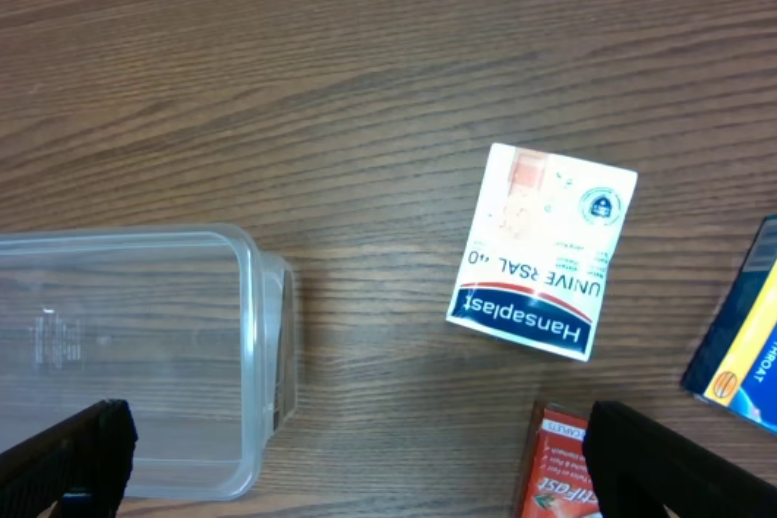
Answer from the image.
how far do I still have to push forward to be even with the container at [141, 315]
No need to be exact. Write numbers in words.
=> Nine inches
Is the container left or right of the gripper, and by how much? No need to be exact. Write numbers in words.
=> Six inches to the left
